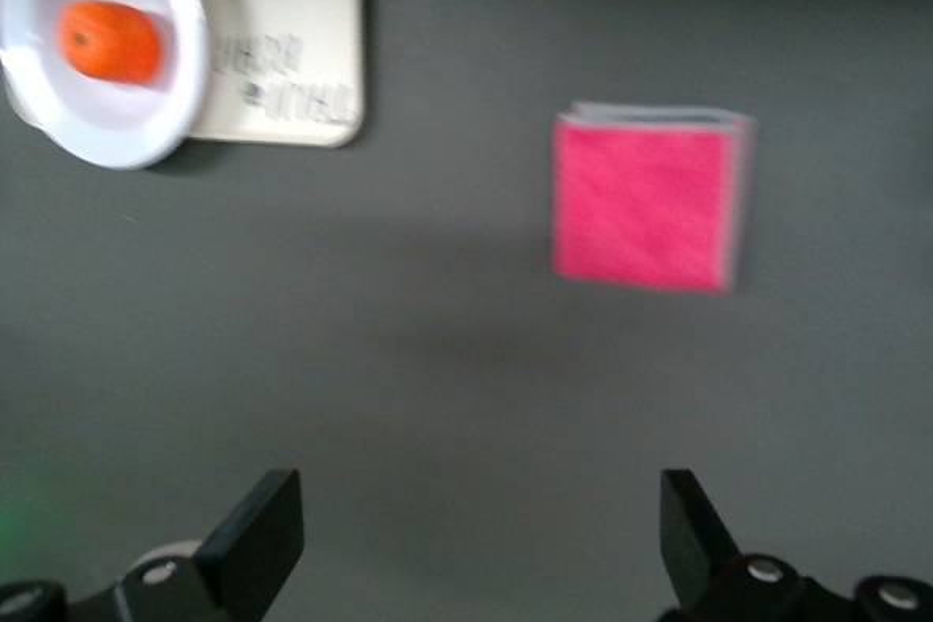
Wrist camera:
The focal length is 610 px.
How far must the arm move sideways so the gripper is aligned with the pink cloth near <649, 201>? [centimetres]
Just about 10.9 cm to the right.
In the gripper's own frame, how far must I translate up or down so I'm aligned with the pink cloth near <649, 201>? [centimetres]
It's 8.0 cm up.
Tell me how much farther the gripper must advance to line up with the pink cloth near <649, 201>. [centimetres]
About 26.3 cm, forward only.
